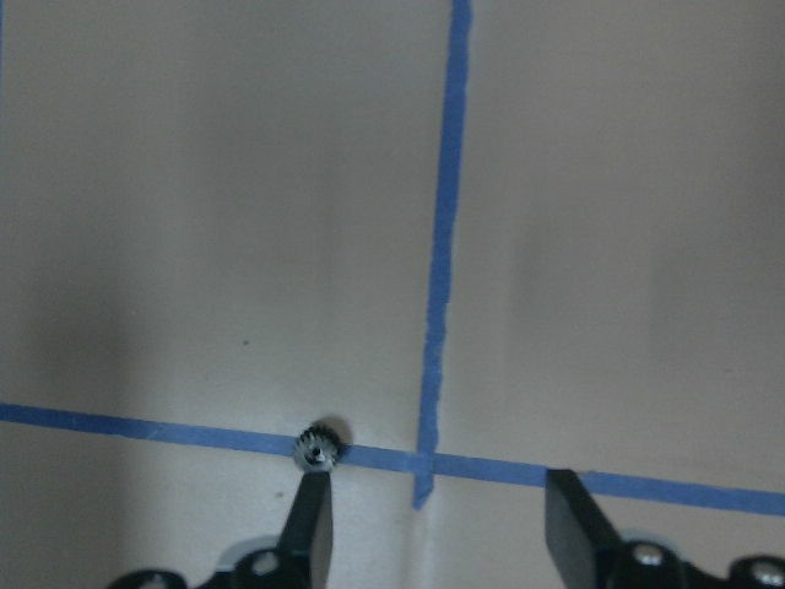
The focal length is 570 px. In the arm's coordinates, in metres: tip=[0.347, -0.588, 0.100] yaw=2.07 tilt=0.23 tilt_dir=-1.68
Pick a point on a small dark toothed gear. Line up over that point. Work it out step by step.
Small dark toothed gear: pixel (317, 447)
Going straight down, the gripper lands at: (464, 424)
Gap right in the image ≈ -0.070 m
Gap up in the image ≈ -0.012 m
Image right, in the arm's axes = (cos(yaw), sin(yaw)) = (cos(2.07), sin(2.07)) = (-0.479, 0.878)
Image up, in the arm's axes = (-sin(yaw), cos(yaw)) = (-0.878, -0.479)
Move = gap right × image right + gap up × image up = -0.070 × (-0.479, 0.878) + (-0.012) × (-0.878, -0.479) = (0.044, -0.056) m
Goal = tip + move = (0.347, -0.588) + (0.044, -0.056) = (0.391, -0.644) m
Length of the move = √(0.044² + (-0.056)²) = 0.071 m
Already lined up (within 0.02 m)? 0.071 ≥ 0.02, so no
